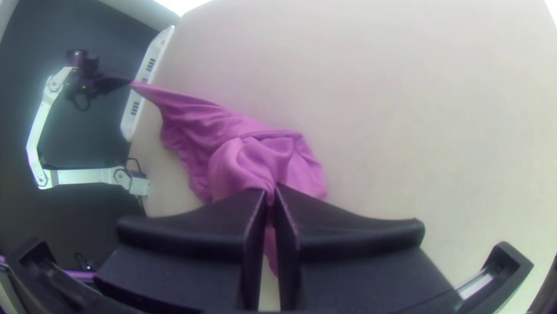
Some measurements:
**Please tell me the depth of point <362, 195> as seen from the camera. Report lengths in cm.**
Roughly 24.7 cm.

**How far does point <254, 118> lie from the point of view of this shot? Report lengths in cm.**
Roughly 36.6 cm.

**Depth reading at point <425, 205>? Report lengths in cm.**
Roughly 20.0 cm.

**Give me the depth of point <347, 192>. Report lengths in cm.**
Roughly 25.8 cm.

**Could you figure out which of point <183, 5> and point <270, 64> is farther away?**
Point <183, 5>.

**Point <442, 39> is less than 10 cm from camera, true? Write 1 for yes and 0 for no.**
0

**How far would I have to move to get from point <183, 5> to point <254, 118> in a straight line? Report lengths in cm.**
Roughly 100.8 cm.

